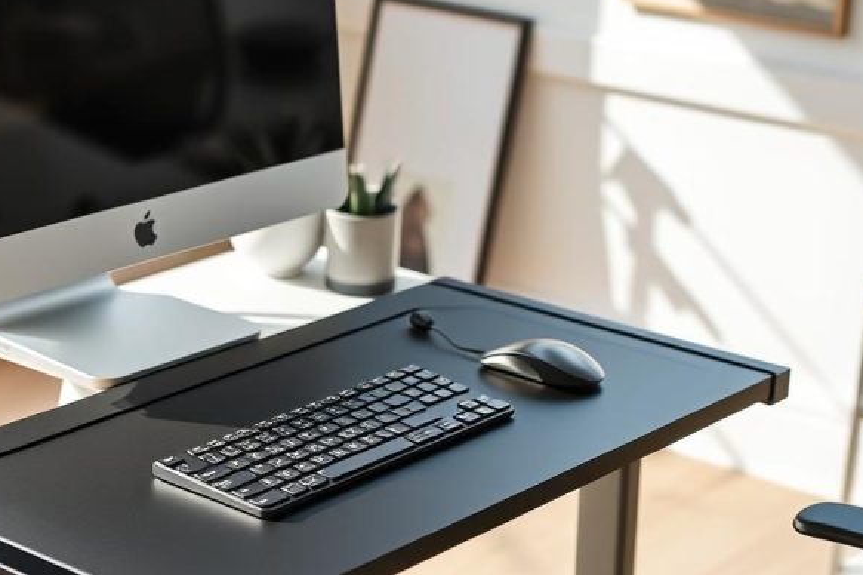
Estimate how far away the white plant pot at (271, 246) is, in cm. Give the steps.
Edges: (229, 241), (323, 214)
Physical size ≈ 12.3 cm
Size in pixels = sqrt((323 - 229)^2 + (241 - 214)^2) = 98 px
Focal length ≈ 1750 px
Depth = focal length * physical size / size in pixels = 1750 * 12.3 / 98 = 219.6 cm
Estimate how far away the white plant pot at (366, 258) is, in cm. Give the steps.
Edges: (362, 215), (362, 296)
Physical size ≈ 10.0 cm
Size in pixels = 296 - 215 = 81 px
Depth = focal length * physical size / size in pixels = 1750 * 10.0 / 81 = 216.0 cm
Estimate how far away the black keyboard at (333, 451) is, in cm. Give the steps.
Edges: (153, 474), (513, 408)
Physical size ≈ 34.8 cm
Size in pixels = sqrt((513 - 153)^2 + (474 - 408)^2) = 366 px
Depth = focal length * physical size / size in pixels = 1750 * 34.8 / 366 = 166.4 cm
